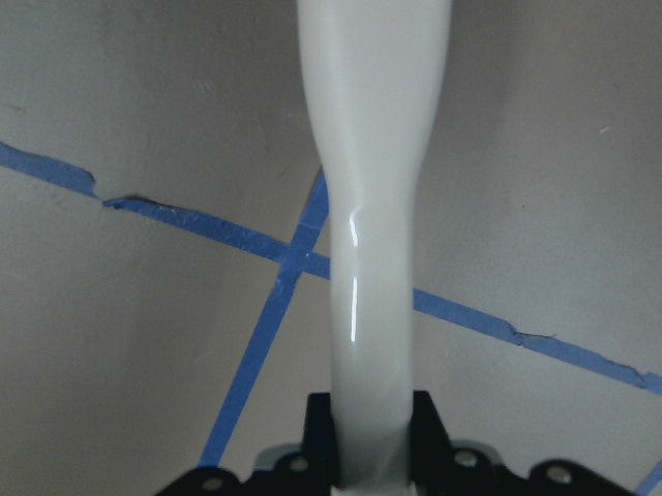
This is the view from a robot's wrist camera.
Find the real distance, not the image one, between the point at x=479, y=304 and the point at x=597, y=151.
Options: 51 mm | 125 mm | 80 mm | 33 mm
80 mm
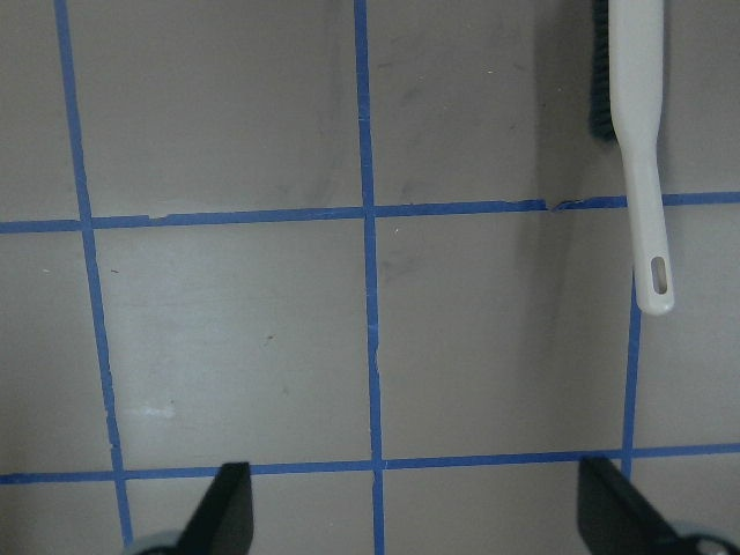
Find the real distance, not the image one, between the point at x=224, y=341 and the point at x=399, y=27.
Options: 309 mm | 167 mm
309 mm
